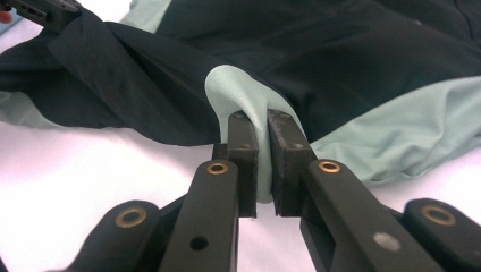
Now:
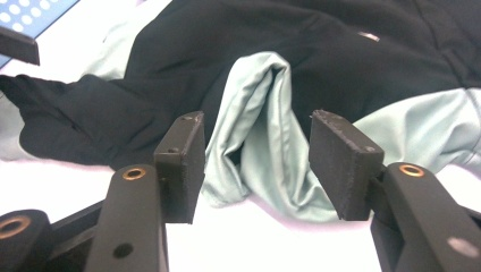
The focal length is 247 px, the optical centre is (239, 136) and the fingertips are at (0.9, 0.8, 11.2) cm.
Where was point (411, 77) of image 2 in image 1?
[451, 61]
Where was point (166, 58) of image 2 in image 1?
[200, 26]
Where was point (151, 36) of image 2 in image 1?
[187, 2]
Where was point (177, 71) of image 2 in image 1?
[210, 41]
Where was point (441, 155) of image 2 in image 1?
[475, 137]
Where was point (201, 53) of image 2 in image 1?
[236, 25]
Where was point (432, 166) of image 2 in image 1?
[464, 145]
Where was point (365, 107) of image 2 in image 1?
[406, 85]
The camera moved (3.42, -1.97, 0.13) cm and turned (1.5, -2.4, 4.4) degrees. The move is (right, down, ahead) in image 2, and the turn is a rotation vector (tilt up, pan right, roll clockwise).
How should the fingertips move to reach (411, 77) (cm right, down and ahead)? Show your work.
Match in image 1: (451, 61)
Lens distortion: small
Without the rotation = (451, 61) rotated by (-1.5, 2.4, -4.4) degrees = (461, 48)
Disparity in x = 461 - 411 = 50 px
Pixels from centre = 461 - 239 = 222 px
Depth = (focal length * move right - pixels from centre * move ahead) / disparity = (247 * 3.42 - 222 * 0.13) / 50 = (844.74 - 28.86) / 50 = 815.88 / 50 = 16.3 cm
Right of the camera = (x - centre x) * depth / focal length = (411 - 239) * 16.3 / 247 = 11.4 cm
Down from the camera = (y - centre y) * depth / focal length = (77 - 136) * 16.3 / 247 = -3.9 cm
Offset = (right, down, depth) - fingertips = (11.4, -3.9, 16.3) - (0.9, 0.8, 11.2) = (10.5, -4.7, 5.1) cm
If I closed now, would that point be between the fingertips? no
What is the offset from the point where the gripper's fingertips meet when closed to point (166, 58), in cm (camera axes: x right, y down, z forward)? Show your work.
Match in image 1: (200, 26)
Lens distortion: small
Without the rotation = (200, 26) rotated by (-1.5, 2.4, -4.4) degrees = (203, 37)
Disparity in x = 203 - 166 = 37 px
Pixels from centre = 203 - 239 = -36 px
Depth = (focal length * move right - pixels from centre * move ahead) / disparity = (247 * 3.42 - (-36) * 0.13) / 37 = (844.74 - (-4.68)) / 37 = 849.42 / 37 = 23.0 cm
Right of the camera = (x - centre x) * depth / focal length = (166 - 239) * 23.0 / 247 = -6.8 cm
Down from the camera = (y - centre y) * depth / focal length = (58 - 136) * 23.0 / 247 = -7.3 cm
Offset = (right, down, depth) - fingertips = (-6.8, -7.3, 23.0) - (0.9, 0.8, 11.2) = (-7.7, -8.1, 11.8) cm
If I closed now, would that point be between the fingertips? no
